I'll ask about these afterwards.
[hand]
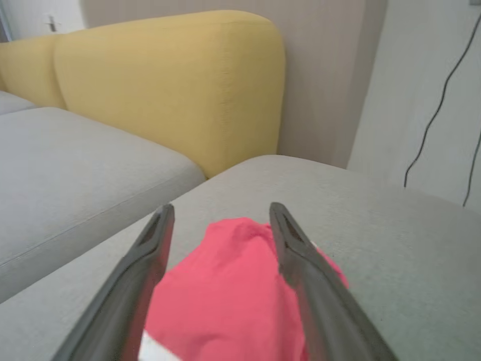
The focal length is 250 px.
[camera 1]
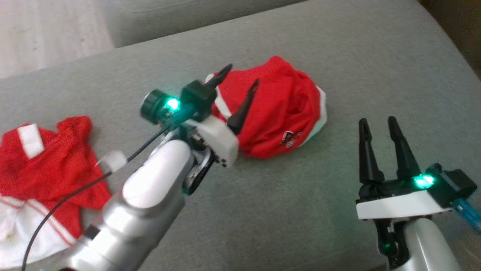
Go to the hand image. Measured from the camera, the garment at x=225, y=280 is 0.20 metres away.
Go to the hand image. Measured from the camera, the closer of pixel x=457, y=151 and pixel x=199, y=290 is pixel x=199, y=290.
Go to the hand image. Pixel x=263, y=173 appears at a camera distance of 0.52 metres.
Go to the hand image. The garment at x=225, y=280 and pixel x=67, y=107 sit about 1.42 metres from each other.
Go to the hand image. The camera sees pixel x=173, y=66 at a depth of 0.64 metres.
